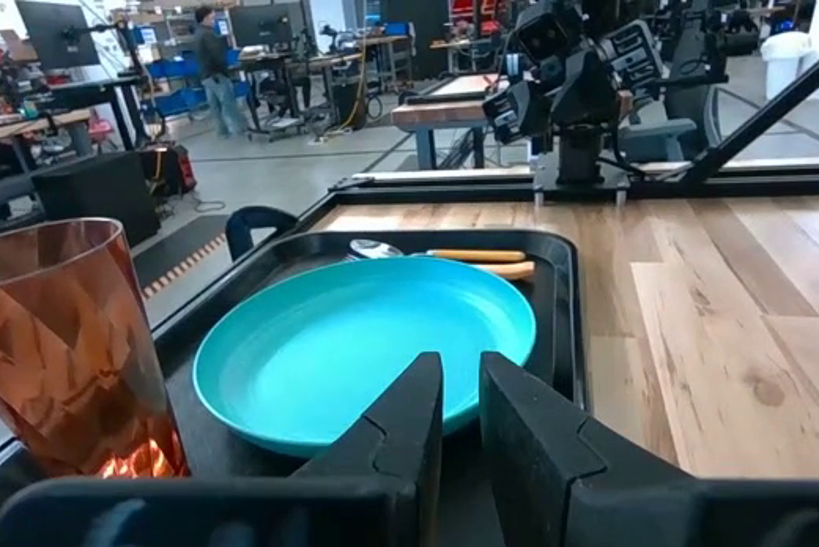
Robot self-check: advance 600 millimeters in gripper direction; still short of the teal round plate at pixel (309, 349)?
No
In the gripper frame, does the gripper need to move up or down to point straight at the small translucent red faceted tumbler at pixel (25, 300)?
Down
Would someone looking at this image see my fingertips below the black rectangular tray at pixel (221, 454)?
No
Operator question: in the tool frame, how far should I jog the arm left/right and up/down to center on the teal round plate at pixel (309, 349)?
Left 103 millimeters / down 136 millimeters
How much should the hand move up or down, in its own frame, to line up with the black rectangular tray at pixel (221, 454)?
Down 155 millimeters
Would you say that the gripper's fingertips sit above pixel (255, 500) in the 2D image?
Yes
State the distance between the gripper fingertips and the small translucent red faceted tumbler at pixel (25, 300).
202 millimeters
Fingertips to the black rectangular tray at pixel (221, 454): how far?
269 millimeters
